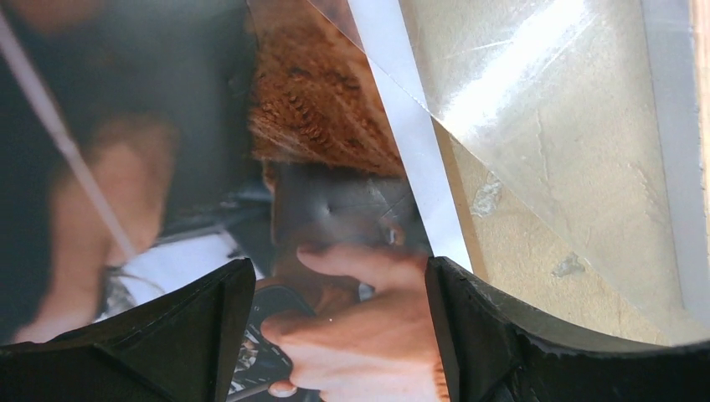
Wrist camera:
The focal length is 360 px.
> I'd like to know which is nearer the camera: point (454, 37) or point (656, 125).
point (454, 37)
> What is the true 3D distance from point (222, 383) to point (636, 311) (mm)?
235 mm
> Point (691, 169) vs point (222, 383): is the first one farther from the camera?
yes
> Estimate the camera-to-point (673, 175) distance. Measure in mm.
170 mm
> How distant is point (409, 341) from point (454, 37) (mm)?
162 mm
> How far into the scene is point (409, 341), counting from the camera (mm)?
210 mm
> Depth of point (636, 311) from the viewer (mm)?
216 mm
